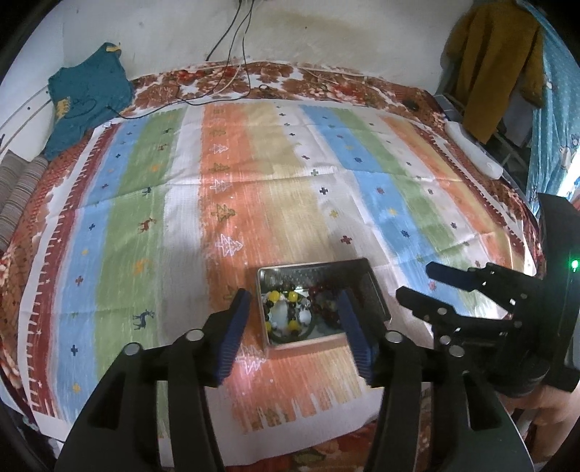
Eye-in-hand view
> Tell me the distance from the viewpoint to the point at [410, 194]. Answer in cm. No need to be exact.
Maybe 49 centimeters.
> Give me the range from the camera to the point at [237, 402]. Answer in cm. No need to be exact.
About 19 centimeters.
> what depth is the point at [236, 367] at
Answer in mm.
Its depth is about 219 millimeters.
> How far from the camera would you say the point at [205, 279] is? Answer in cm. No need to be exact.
That's 28 centimeters.
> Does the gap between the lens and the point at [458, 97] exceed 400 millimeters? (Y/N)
Y
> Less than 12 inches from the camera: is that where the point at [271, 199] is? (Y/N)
N
